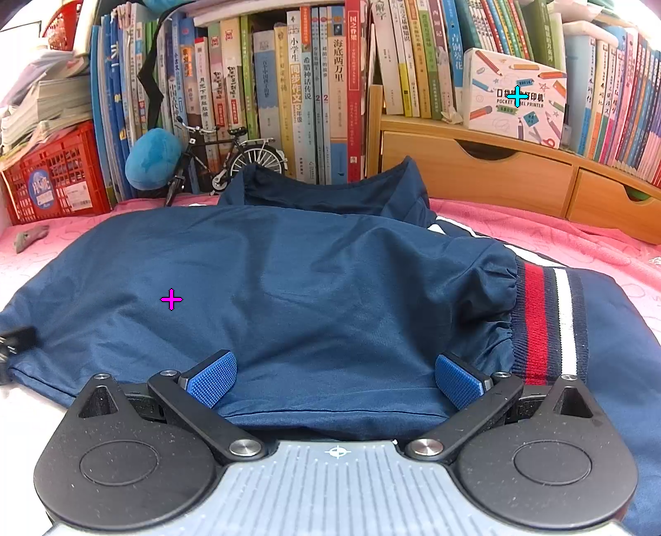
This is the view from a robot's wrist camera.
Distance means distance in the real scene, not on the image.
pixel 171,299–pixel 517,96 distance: 36.1 centimeters
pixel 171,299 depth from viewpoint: 15.4 centimeters
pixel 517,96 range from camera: 24.3 centimeters
